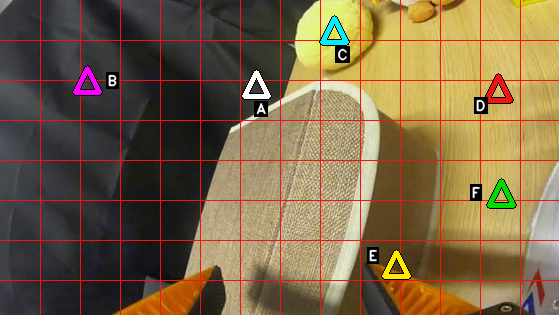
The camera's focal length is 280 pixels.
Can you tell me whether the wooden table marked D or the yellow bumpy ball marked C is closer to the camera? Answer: The wooden table.
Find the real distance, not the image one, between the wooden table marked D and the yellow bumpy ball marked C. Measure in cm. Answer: 27.8cm.
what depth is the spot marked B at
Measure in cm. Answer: 78.9cm.
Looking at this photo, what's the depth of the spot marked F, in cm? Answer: 19.5cm.
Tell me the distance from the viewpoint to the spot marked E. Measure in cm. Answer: 19.1cm.
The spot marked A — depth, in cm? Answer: 98.9cm.
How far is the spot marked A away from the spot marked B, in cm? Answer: 64.6cm.
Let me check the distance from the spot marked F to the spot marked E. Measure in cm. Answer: 12.8cm.
